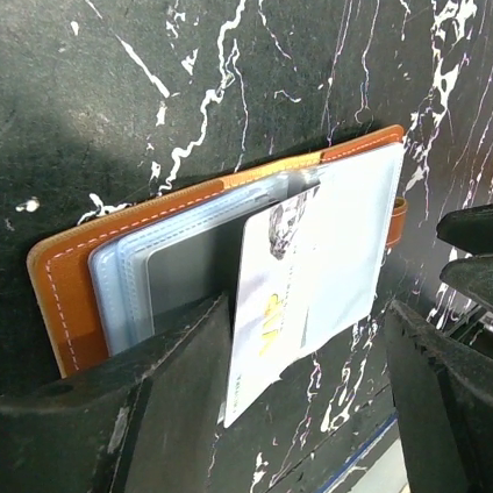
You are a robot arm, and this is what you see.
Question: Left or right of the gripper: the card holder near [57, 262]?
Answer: Horizontally, the card holder near [57, 262] is offset from the gripper to the left.

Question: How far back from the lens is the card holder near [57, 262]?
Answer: The card holder near [57, 262] is at a depth of 4.1 in.

